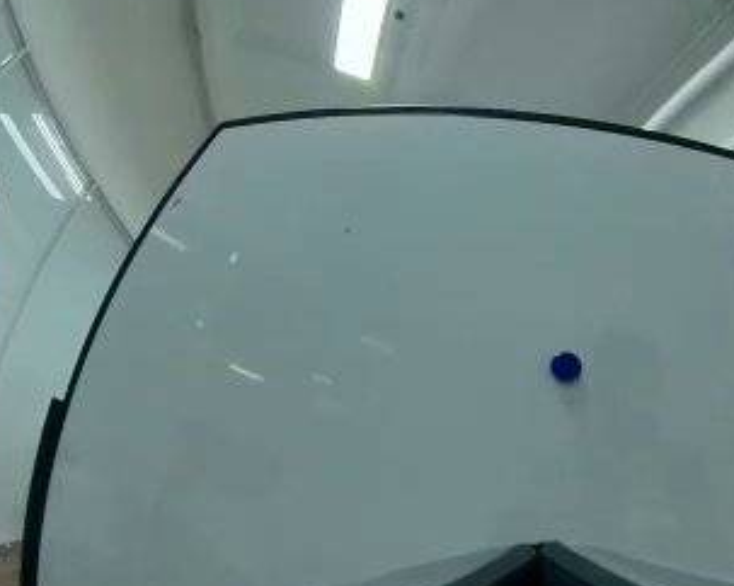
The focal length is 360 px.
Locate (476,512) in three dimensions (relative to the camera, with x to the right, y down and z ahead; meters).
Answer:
(0.082, 0.189, 0.272)

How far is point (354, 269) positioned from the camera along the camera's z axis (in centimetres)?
44.9

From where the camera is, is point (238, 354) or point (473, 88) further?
point (473, 88)

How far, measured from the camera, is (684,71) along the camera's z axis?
1199 mm

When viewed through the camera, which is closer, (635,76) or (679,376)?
(679,376)

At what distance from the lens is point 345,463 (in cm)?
33.8

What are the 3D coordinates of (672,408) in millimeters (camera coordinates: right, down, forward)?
(275, 104, 245)

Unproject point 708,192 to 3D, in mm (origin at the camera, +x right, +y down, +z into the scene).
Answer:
(434, -161, 345)

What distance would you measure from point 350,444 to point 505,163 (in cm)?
39.7

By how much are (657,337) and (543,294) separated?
130mm

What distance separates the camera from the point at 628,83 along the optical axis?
1480 millimetres

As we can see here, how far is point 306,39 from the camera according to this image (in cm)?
233.6

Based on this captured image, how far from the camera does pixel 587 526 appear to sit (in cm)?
22.8

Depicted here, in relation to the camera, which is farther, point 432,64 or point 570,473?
point 432,64

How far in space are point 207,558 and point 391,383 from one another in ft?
0.896

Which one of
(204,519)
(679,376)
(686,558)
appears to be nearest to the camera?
(686,558)

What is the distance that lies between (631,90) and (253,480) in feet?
7.316

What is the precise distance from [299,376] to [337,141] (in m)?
0.377

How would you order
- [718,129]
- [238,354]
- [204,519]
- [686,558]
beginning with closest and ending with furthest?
[686,558] → [204,519] → [238,354] → [718,129]

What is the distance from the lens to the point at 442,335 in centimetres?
36.7

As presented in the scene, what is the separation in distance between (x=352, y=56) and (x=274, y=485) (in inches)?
73.76

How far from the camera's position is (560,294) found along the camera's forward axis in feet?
1.130

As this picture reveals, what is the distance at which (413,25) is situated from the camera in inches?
75.01
